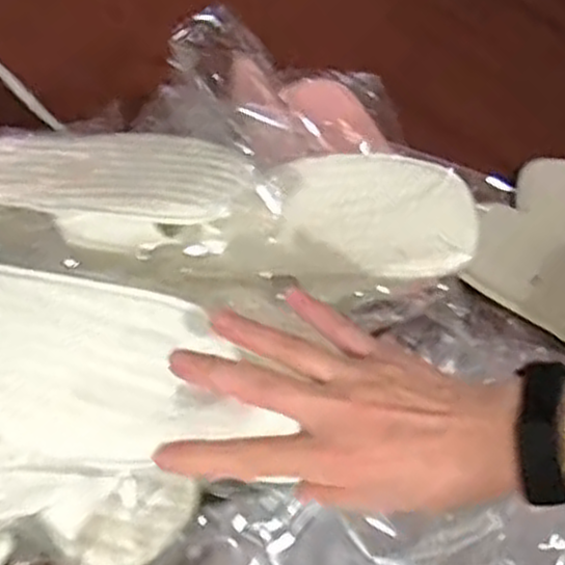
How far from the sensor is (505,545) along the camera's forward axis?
0.56 meters

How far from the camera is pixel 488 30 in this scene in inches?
31.87

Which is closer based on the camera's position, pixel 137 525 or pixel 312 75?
pixel 137 525

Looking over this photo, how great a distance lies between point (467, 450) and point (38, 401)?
244 mm

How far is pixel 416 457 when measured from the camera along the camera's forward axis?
0.42 m

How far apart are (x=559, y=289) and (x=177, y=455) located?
38.0cm

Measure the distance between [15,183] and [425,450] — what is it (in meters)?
0.35

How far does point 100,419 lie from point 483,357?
0.27 meters

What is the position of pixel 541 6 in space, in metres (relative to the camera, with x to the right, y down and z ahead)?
(0.282, -0.301, 0.831)

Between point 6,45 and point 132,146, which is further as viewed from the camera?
point 6,45

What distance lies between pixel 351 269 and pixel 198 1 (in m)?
0.49

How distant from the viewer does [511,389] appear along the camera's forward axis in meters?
0.41

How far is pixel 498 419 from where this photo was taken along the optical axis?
40.8 centimetres

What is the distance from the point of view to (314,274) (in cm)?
57.8

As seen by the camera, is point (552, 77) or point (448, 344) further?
point (552, 77)

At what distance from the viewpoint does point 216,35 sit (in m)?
0.71

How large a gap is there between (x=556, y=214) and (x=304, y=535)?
1.152ft

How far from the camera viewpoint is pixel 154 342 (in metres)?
0.51

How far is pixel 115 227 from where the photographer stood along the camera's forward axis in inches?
22.04

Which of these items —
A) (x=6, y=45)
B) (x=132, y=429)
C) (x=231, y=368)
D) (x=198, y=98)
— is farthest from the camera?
(x=6, y=45)

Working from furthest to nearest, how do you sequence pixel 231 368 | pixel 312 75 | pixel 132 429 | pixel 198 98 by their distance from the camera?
pixel 312 75 → pixel 198 98 → pixel 132 429 → pixel 231 368

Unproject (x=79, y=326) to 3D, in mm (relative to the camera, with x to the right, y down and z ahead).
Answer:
(-116, 23, 515)

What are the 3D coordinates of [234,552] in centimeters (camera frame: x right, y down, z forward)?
(-2.6, 16.4, 55.4)
